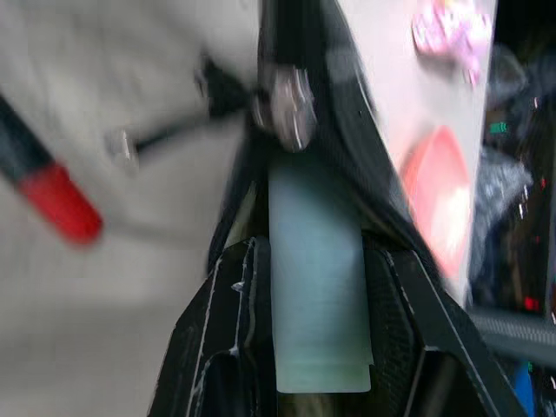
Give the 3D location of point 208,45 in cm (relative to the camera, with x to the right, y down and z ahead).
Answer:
(-3.5, -8.9, 18.5)

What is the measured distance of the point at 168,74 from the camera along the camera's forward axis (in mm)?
171

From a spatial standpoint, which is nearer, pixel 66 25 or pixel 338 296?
pixel 338 296

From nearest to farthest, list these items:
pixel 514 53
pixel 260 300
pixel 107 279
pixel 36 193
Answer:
pixel 260 300 → pixel 36 193 → pixel 107 279 → pixel 514 53

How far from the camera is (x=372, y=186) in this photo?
0.080m

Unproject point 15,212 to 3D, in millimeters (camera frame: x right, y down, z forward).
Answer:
(-98, 1, 129)

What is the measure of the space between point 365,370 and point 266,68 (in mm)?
74

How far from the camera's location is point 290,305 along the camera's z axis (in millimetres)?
83

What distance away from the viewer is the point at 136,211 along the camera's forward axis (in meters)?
0.160

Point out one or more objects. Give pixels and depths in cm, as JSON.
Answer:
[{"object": "highlighter", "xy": [316, 278], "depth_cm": 8.4}]

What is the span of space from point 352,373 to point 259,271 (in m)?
0.033

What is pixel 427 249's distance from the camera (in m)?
0.080

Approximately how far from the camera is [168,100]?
6.72 inches

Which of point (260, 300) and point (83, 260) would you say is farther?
point (83, 260)

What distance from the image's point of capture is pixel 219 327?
6.2cm

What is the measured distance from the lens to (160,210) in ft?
0.550

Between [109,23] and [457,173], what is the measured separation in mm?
353
